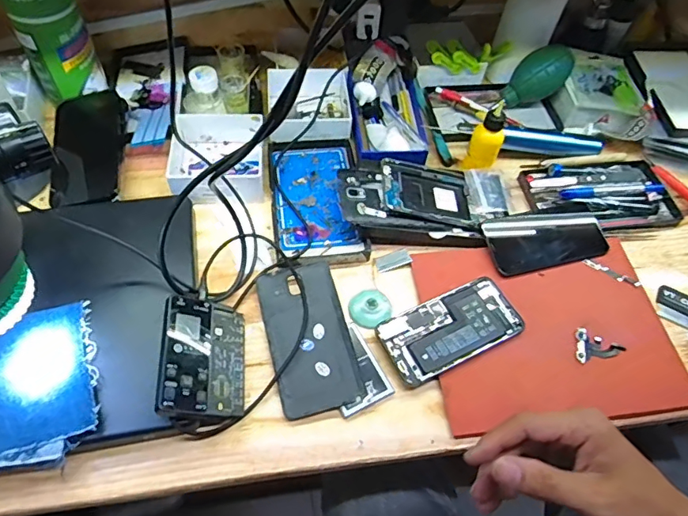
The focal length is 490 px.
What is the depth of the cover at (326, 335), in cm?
47.7
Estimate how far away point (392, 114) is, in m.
0.618
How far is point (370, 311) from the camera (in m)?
0.496
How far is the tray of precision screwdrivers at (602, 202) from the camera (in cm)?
59.8
